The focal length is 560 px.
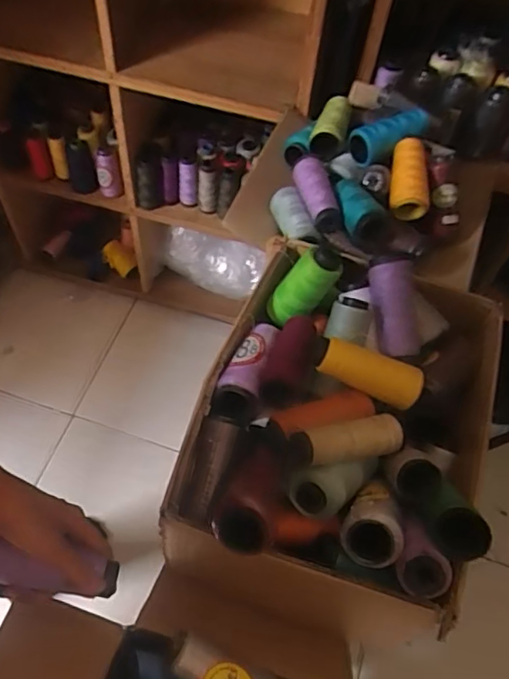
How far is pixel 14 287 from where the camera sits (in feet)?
4.926

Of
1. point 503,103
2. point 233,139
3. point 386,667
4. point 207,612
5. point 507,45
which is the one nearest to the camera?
point 207,612

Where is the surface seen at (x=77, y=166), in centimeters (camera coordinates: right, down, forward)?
(-38.6, -37.2, 124.5)

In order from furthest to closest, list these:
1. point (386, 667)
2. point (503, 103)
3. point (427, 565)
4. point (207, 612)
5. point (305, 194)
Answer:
1. point (386, 667)
2. point (503, 103)
3. point (305, 194)
4. point (207, 612)
5. point (427, 565)

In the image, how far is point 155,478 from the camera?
4.272 feet

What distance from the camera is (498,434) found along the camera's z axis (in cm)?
140.3

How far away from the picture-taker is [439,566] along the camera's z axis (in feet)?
1.522

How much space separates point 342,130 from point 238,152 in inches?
18.35

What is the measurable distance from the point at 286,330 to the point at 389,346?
0.113 meters

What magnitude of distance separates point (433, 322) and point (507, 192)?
0.456 m

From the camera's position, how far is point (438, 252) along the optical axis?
2.627 ft

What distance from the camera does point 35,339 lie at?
145.1 cm

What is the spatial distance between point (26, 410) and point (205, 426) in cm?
96.2

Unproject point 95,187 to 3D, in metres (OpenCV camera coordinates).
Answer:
(-0.352, -0.329, 1.257)

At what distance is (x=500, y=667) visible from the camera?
1.056m

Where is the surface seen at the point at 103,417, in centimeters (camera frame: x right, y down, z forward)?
(-37.3, 19.6, 136.2)

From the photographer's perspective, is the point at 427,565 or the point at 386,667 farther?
the point at 386,667

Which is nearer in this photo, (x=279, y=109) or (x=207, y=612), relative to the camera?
(x=207, y=612)

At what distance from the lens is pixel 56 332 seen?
4.819ft

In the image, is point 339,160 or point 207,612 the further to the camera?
point 339,160

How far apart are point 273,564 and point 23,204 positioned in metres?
1.327

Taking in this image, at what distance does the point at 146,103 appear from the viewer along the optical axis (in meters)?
1.166

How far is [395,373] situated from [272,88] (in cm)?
66.2
